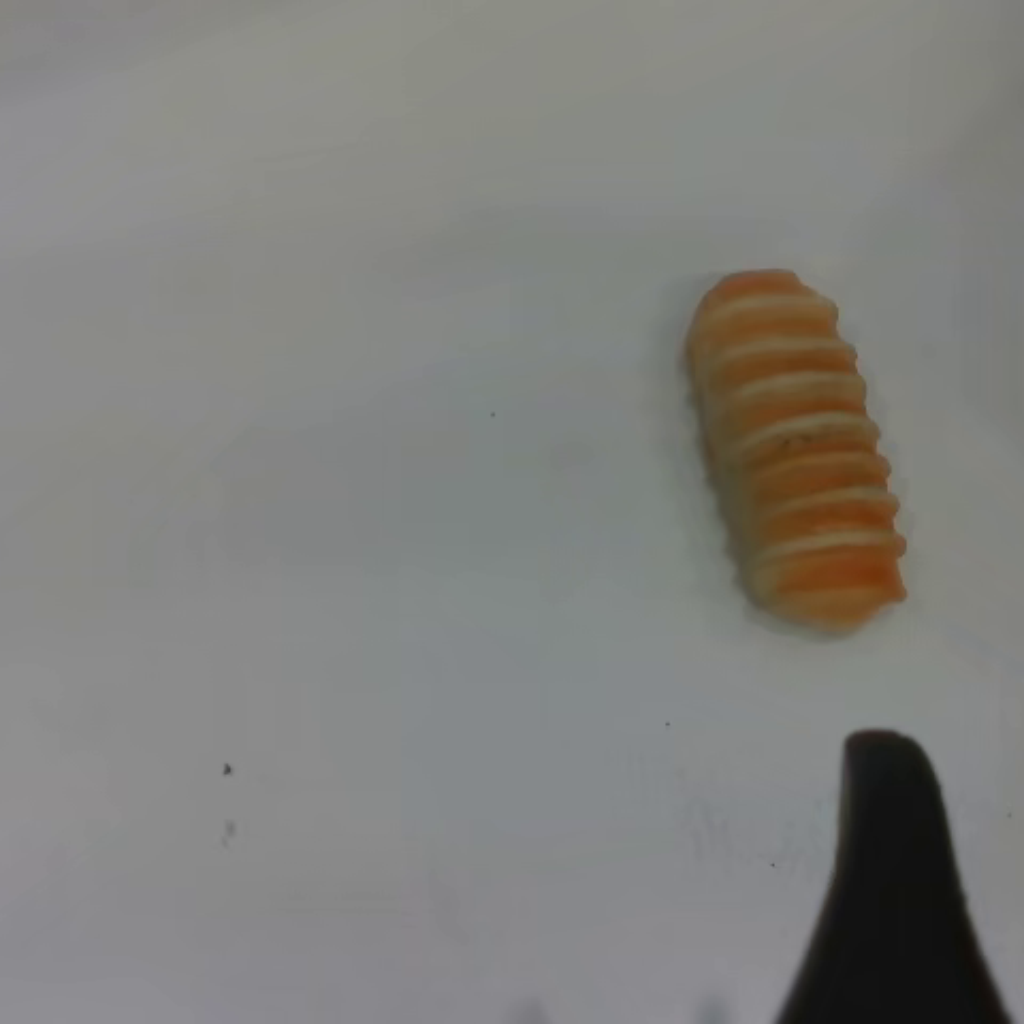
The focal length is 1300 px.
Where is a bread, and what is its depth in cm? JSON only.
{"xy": [798, 470], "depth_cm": 46.5}
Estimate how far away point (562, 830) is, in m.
0.450
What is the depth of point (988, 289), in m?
0.551
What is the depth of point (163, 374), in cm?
50.2
